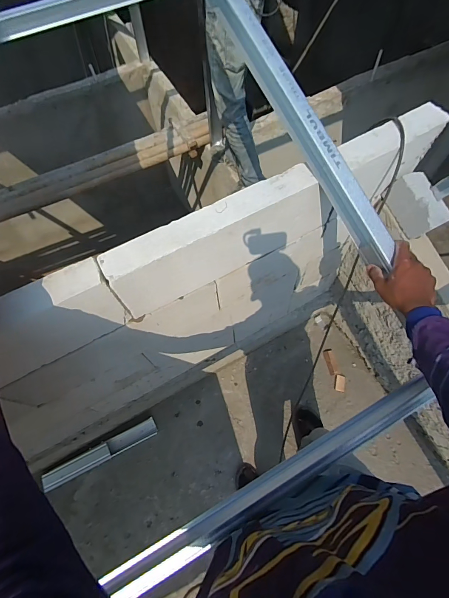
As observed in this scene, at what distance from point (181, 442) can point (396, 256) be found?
1.191 meters

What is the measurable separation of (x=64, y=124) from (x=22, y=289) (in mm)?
2272

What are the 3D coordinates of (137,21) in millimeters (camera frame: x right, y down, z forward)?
(-578, -1843, 2035)

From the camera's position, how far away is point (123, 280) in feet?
2.069

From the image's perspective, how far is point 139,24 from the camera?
6.709 feet

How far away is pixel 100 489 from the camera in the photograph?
1.277 m

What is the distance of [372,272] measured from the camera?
62.5 cm

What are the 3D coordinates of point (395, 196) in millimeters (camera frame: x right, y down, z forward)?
(477, -287, 856)

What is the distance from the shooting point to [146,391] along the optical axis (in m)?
1.230

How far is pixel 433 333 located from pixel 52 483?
4.760 feet

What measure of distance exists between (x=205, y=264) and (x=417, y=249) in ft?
2.117

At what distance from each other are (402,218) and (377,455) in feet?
3.245

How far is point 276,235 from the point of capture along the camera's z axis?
2.621ft

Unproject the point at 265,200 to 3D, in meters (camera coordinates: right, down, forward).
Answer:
(0.092, -0.217, 0.677)

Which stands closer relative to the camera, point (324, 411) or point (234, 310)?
point (234, 310)

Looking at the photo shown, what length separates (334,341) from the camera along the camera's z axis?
149.9 cm

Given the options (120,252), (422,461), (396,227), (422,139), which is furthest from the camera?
(422,461)

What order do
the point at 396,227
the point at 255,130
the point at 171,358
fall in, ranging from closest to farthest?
1. the point at 396,227
2. the point at 171,358
3. the point at 255,130

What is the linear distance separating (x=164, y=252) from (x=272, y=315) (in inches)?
28.51

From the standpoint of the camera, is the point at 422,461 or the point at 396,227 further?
the point at 422,461

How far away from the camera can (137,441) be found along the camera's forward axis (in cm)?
136.4

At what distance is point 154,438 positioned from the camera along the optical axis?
1371 millimetres

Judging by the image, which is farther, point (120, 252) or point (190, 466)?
point (190, 466)
